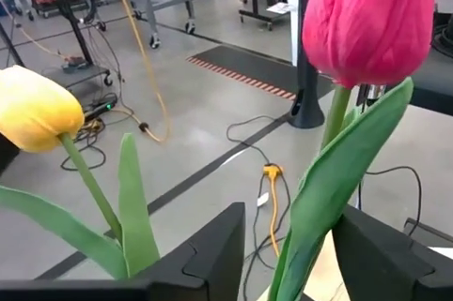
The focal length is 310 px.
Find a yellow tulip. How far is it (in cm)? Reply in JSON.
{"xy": [24, 108], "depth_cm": 13.3}
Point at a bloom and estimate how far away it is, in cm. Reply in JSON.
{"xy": [367, 37], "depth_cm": 8.0}
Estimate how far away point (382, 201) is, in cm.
160.6
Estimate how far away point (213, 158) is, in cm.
187.8
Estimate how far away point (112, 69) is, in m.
2.907
